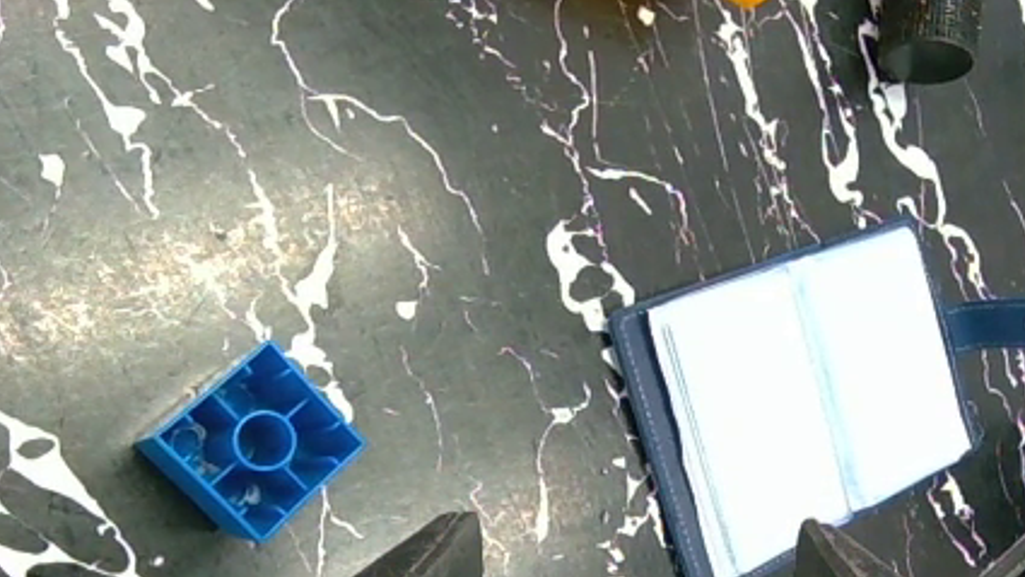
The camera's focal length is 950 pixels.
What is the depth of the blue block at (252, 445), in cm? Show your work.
Actual span ≈ 3.2 cm
Opposite edges: (203, 392), (303, 500)
Span in pixels = √((303 - 203)² + (500 - 392)²) = 147 px
Depth = focal length × actual span / span in pixels = 950 × 3.2 / 147 = 20.7 cm
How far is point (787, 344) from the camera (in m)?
0.338
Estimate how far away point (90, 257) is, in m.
0.225
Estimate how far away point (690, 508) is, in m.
0.316
